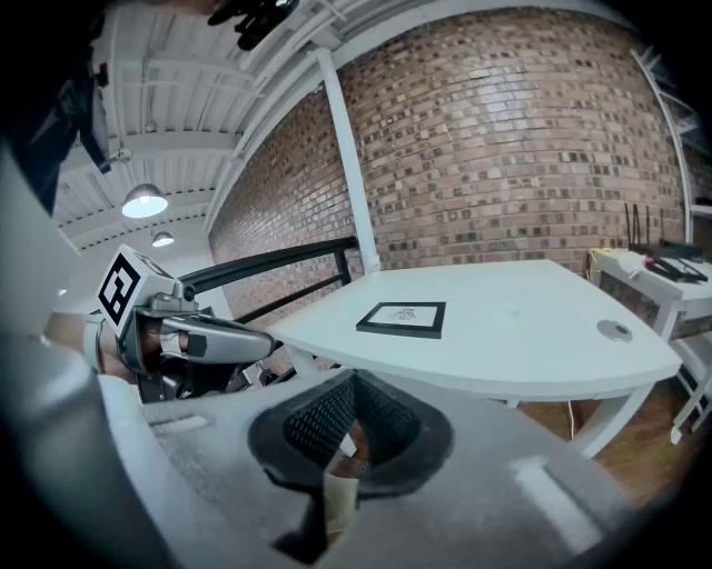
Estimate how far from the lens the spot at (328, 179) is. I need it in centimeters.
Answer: approximately 109.5 centimeters
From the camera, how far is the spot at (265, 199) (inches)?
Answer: approximately 61.1 inches
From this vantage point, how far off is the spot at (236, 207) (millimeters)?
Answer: approximately 1973 millimeters
